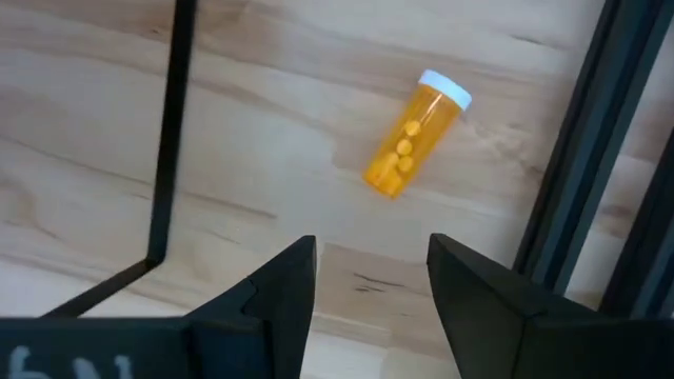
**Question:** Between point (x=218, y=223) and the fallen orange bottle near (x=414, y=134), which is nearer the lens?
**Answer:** The fallen orange bottle near (x=414, y=134)

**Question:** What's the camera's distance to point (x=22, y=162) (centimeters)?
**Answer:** Around 19.8 cm

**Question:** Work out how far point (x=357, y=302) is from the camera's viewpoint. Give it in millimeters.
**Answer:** Around 199 mm

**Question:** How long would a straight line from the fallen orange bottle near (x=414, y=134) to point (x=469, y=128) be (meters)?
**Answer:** Around 0.034 m

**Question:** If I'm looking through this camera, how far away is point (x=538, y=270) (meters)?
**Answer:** Around 0.171 m

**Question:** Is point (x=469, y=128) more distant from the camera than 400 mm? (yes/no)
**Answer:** No

